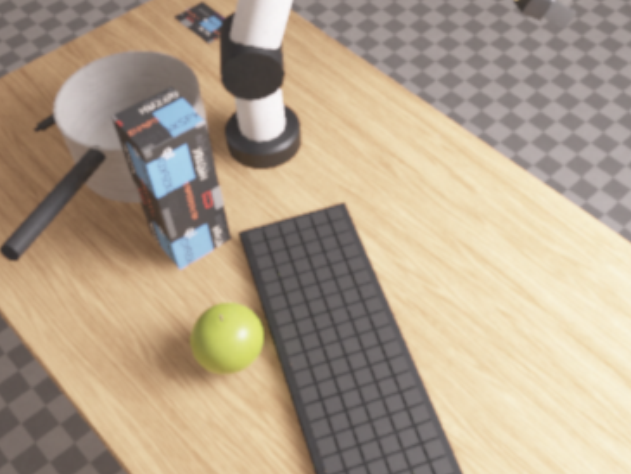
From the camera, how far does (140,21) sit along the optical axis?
126.2 cm

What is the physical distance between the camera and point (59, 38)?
7.841ft

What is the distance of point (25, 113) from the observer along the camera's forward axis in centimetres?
115.7

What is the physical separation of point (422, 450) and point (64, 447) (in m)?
1.03

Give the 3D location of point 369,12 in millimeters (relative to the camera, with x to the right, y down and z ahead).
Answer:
(152, -635, 2388)

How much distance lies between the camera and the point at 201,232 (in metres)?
0.96

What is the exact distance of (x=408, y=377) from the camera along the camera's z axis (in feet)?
2.84

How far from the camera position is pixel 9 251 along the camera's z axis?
867mm

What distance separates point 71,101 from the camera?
1.06m

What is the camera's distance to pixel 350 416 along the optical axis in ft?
2.77

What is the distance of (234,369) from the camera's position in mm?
868

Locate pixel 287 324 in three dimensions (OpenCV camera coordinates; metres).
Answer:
(-0.028, 0.091, 0.917)

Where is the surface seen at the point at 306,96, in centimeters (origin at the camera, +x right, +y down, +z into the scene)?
(-1.1, -19.0, 114.6)

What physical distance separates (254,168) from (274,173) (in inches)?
0.96
